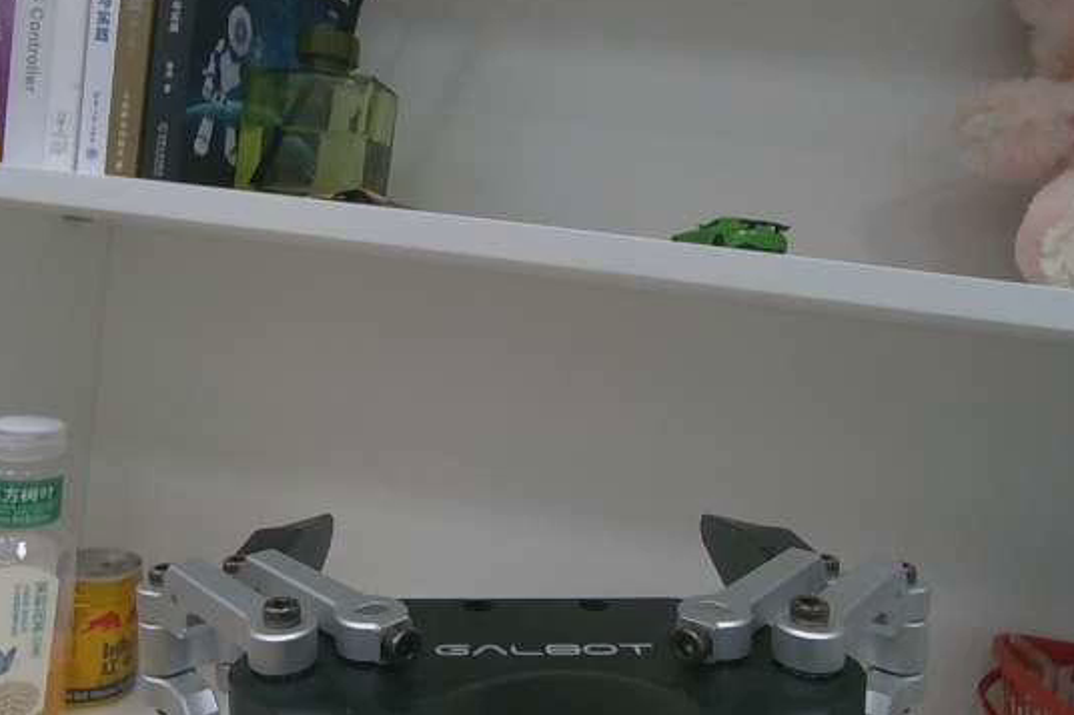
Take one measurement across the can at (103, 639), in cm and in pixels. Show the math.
Actual size: about 10.1 cm
Opposite edges: (98, 700), (112, 549)
Size in the image = sqrt((112 - 98)^2 + (700 - 549)^2) = 152 px
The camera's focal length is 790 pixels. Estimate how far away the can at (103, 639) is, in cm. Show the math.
Depth = focal length * actual size / size in the image = 790 * 10.1 / 152 = 52.5 cm
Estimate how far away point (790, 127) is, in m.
0.574
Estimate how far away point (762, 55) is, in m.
0.575
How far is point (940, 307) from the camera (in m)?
0.344
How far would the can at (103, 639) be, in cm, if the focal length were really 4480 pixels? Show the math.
Depth = focal length * actual size / size in the image = 4480 * 10.1 / 152 = 297.7 cm
